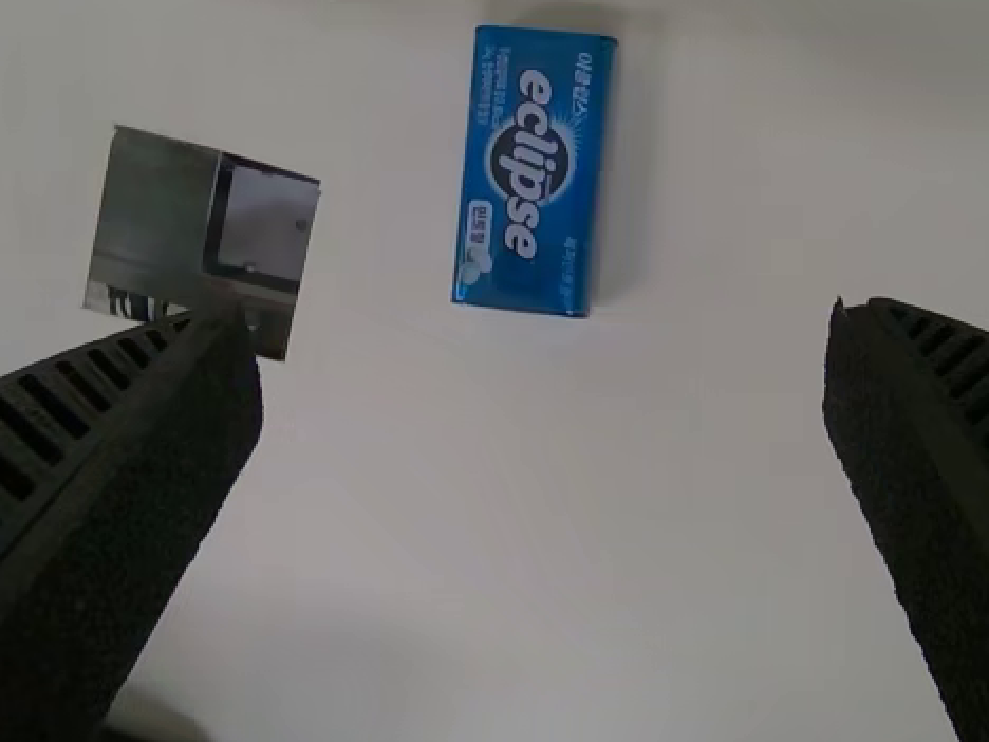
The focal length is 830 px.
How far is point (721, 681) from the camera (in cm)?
25.6
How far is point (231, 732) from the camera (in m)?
0.28
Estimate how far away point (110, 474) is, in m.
0.08
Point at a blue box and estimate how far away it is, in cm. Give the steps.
Pixel: (542, 81)
Opposite edges: (518, 310), (547, 32)
Size in the image = sqrt((547 - 518)**2 + (310 - 32)**2) = 280 px
Real size ~ 7.5 cm
Depth = focal length * real size / size in the image = 830 * 7.5 / 280 = 22.2 cm
